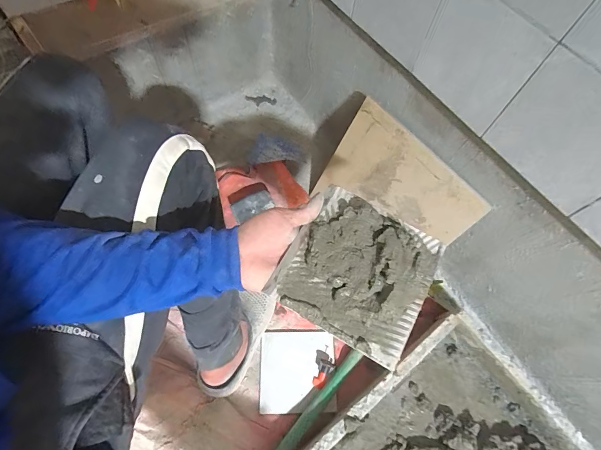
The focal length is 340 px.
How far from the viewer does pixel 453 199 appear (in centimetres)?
59.1

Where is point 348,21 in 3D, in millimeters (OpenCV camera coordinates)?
(88, -372, 619)

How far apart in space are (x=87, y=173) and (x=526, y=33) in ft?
1.668

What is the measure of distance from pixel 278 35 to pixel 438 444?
3.082 ft

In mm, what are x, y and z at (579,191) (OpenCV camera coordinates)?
(331, -39, 401)

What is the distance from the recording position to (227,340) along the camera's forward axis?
1.880ft

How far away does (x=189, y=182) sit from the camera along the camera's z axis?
0.411 meters

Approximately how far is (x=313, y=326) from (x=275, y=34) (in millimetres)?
700

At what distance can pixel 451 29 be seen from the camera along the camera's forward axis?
47.7 cm

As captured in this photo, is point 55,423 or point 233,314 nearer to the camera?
point 55,423

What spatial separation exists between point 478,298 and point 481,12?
53.3 centimetres

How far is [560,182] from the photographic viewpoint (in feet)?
1.360

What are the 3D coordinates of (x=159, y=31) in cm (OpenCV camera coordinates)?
(-28.1, -38.6, 67.3)

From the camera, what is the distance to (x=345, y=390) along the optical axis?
0.660 meters

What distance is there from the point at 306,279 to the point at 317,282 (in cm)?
1.1

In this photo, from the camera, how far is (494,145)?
18.35 inches

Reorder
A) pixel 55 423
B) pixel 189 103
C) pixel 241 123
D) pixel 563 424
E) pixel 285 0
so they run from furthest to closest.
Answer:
pixel 241 123
pixel 189 103
pixel 285 0
pixel 563 424
pixel 55 423

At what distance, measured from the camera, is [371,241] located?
0.363m

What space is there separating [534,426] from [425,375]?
0.207 meters

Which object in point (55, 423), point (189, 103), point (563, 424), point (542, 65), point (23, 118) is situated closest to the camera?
point (55, 423)

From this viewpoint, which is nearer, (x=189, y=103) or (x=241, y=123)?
(x=189, y=103)

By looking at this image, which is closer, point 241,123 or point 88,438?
point 88,438

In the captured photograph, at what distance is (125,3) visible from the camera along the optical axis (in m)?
0.587
